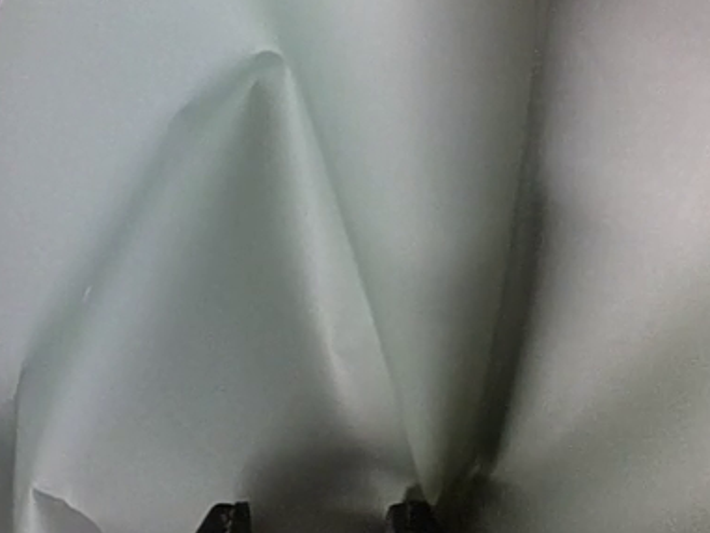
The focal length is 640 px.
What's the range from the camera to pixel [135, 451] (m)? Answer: about 0.116 meters
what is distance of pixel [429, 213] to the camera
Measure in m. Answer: about 0.091 meters
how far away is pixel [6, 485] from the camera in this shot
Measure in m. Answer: about 0.145 meters
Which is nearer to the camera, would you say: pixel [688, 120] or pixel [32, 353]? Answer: pixel [688, 120]
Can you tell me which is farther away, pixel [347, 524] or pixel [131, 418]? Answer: pixel [131, 418]
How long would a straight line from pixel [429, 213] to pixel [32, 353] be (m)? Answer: about 0.102 meters
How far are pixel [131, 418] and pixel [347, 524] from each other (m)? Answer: about 0.048 meters
